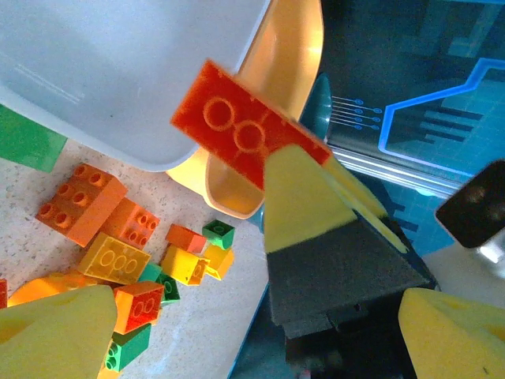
Question: Looking through the wrist camera, on which side of the gripper would you find the yellow lego at <113, 260>: left or right?
A. right B. left
Answer: B

Question: Judging by the camera image, is 'the gripper is not to the left of the green lego at <219, 233>' false or true?
A. false B. true
Answer: B

Question: Gripper shoves the yellow lego at <113, 260> sideways, camera view: which way does it go, right or left?
A. left B. right
Answer: A

Question: If the yellow lego at <113, 260> were moved to exactly where the green lego at <219, 233> is, would it look bigger in the photo?
A. no B. yes
Answer: A

Question: With +z pointing forward from the camera, does the yellow lego at <113, 260> have the greater z coordinate compared with the green lego at <219, 233>?
A. yes B. no
Answer: B

